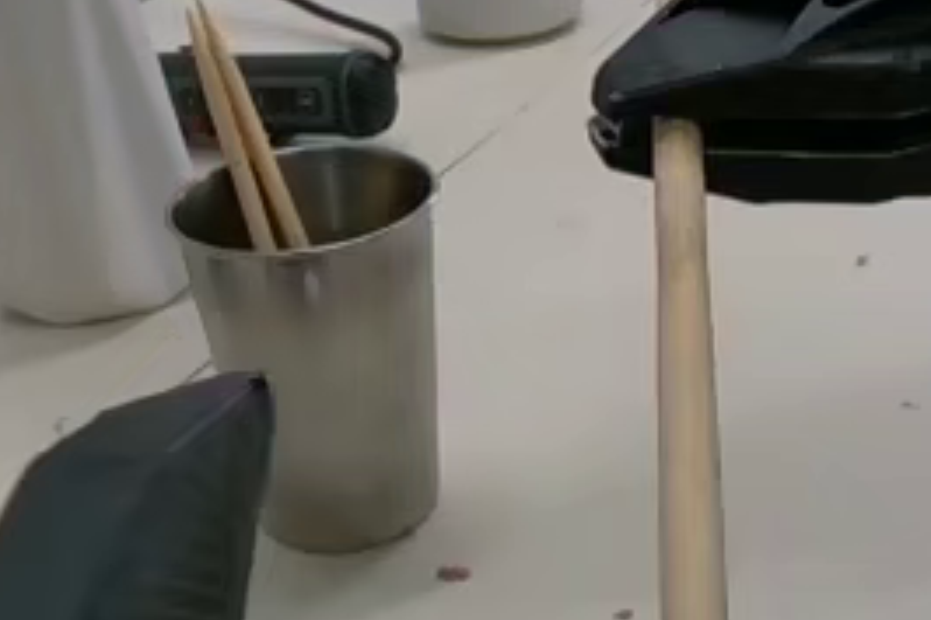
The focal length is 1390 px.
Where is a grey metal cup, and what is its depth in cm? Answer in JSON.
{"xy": [327, 320], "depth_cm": 32.5}
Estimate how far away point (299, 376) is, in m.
0.330
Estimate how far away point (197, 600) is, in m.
0.079
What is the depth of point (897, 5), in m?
0.129
